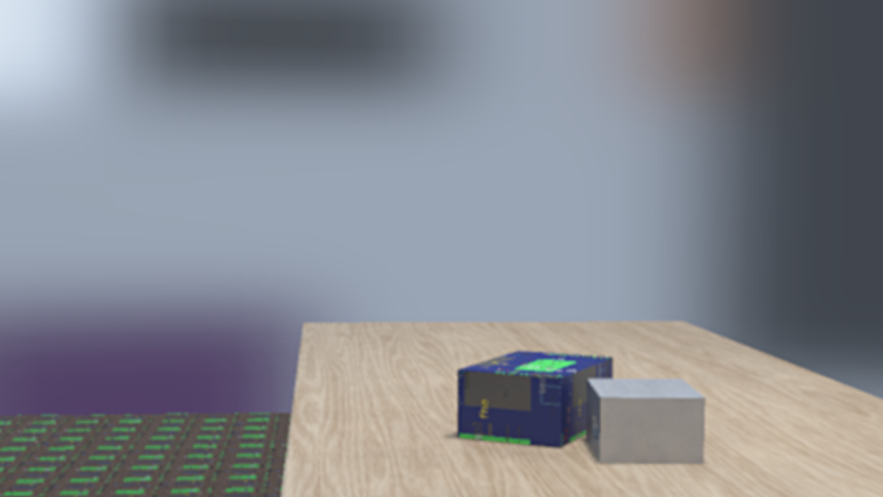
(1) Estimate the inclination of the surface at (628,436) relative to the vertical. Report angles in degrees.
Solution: 0°
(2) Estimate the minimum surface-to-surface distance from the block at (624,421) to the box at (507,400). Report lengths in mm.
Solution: 5 millimeters
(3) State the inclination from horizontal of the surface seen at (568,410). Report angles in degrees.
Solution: 90°
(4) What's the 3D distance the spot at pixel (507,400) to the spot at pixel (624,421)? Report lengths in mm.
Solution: 96 millimeters
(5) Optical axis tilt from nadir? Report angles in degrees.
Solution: 87°
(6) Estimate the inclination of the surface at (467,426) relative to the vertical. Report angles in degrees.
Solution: 0°
